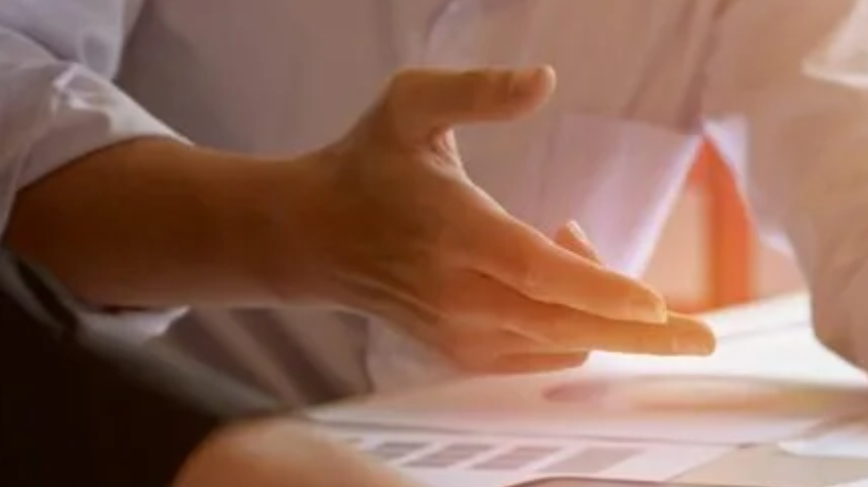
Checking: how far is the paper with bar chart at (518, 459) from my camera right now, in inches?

50.4 inches or so.

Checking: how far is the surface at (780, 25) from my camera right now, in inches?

60.8 inches or so.

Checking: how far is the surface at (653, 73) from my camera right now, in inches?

62.5 inches or so.

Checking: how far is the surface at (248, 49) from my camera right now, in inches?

60.1 inches or so.

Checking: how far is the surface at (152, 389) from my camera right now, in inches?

35.9 inches or so.

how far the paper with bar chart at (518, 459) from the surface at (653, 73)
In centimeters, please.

That's roughly 34.6 centimeters.

